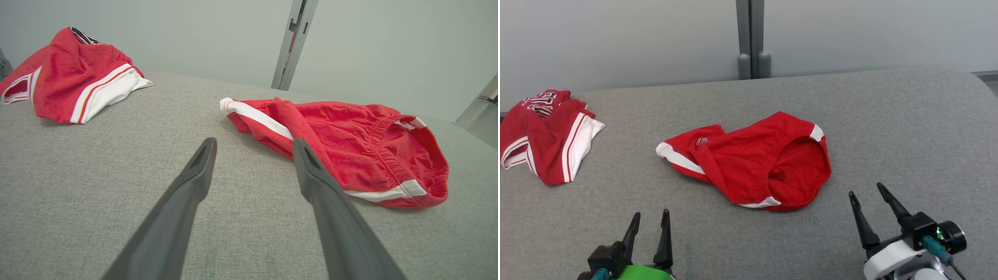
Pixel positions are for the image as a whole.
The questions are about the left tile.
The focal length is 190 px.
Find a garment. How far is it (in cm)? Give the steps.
Pixel: (342, 143)
Opposite edges: (220, 102), (448, 177)
Span in the image = √((448 - 220)² + (177 - 102)²) = 240 px
Real span ≈ 32.1 cm
Depth = focal length · real span / span in the image = 190 · 32.1 / 240 = 25.4 cm
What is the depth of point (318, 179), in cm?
7.7
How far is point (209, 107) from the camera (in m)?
0.316
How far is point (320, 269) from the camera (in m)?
0.162
